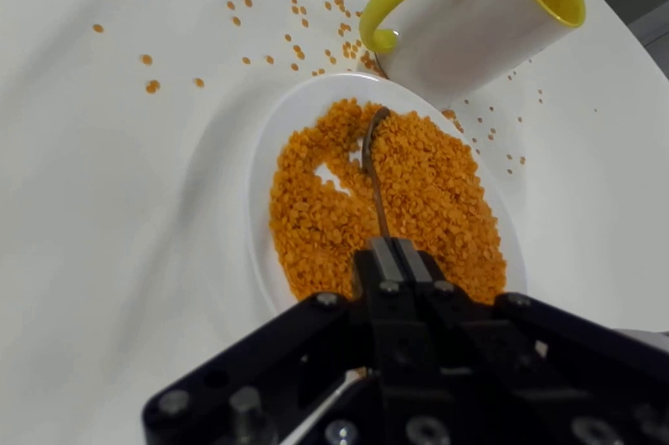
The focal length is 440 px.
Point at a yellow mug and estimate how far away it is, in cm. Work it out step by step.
Pixel: (465, 40)
Edges: (363, 45), (549, 45)
Size in the image = 549 - 363 = 186 px
Actual size ≈ 10.3 cm
Depth = focal length × actual size / size in the image = 440 × 10.3 / 186 = 24.4 cm
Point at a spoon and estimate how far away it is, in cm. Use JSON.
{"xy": [371, 173], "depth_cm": 23.6}
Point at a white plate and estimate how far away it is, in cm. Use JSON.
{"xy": [264, 208], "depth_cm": 19.4}
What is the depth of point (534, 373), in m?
0.086
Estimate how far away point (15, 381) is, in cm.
13.6
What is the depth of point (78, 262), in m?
0.156
